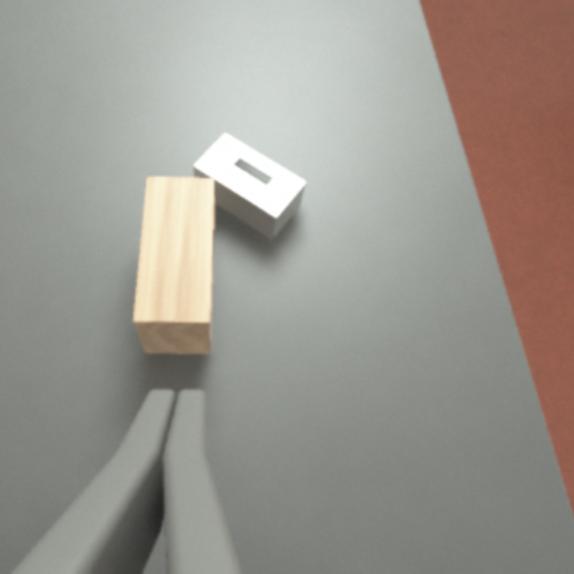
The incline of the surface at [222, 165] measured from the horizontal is 0 degrees.
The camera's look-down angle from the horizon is 63 degrees.
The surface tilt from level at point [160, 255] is 0 degrees.
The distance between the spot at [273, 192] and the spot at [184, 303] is 10 cm.
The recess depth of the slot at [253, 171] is 1 cm.
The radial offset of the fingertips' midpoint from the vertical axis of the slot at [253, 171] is 19 cm.
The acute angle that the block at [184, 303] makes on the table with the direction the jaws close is 90 degrees.
